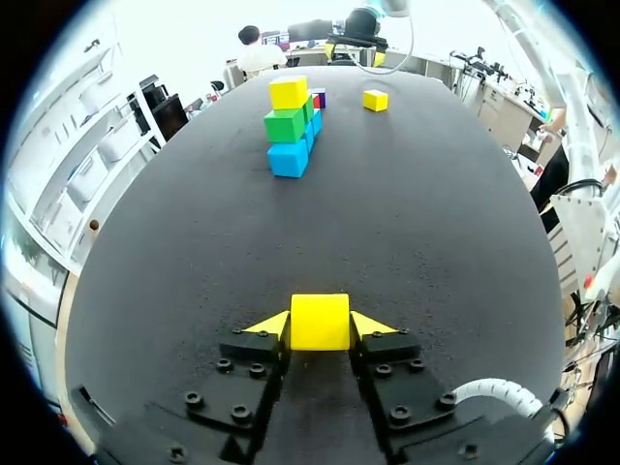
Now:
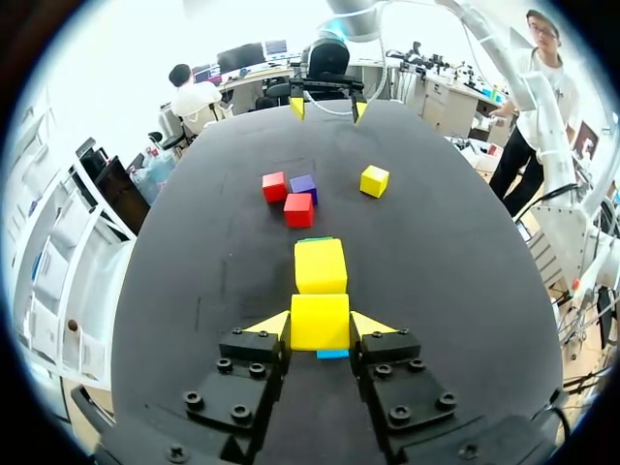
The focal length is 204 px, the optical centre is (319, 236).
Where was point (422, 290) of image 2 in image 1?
[385, 159]
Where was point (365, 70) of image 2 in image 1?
[429, 64]
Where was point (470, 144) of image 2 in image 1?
[517, 159]
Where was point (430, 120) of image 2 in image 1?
[483, 124]
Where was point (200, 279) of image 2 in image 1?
[218, 138]
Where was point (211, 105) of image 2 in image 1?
[275, 66]
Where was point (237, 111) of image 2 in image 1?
hidden
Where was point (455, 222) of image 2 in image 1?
[443, 140]
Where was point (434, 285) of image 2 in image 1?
[399, 161]
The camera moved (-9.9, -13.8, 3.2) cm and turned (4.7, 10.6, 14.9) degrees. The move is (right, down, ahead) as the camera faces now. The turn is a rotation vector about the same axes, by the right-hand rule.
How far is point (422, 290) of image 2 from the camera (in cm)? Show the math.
Match in image 1: (385, 159)
Lens distortion: too large to triangulate
Depth ≈ 19.5 cm
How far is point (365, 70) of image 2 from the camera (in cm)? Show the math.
Match in image 1: (429, 64)
Lens distortion: too large to triangulate
Depth ≈ 187.7 cm
